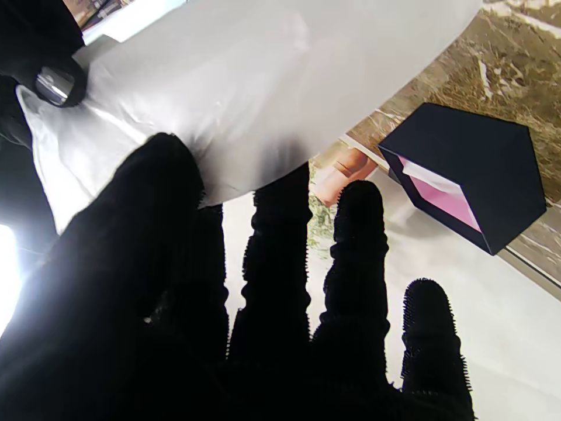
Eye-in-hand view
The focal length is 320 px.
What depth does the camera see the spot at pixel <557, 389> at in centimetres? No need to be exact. 49 centimeters
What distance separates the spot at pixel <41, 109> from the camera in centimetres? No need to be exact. 14 centimeters
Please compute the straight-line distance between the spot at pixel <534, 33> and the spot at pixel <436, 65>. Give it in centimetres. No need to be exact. 11 centimeters
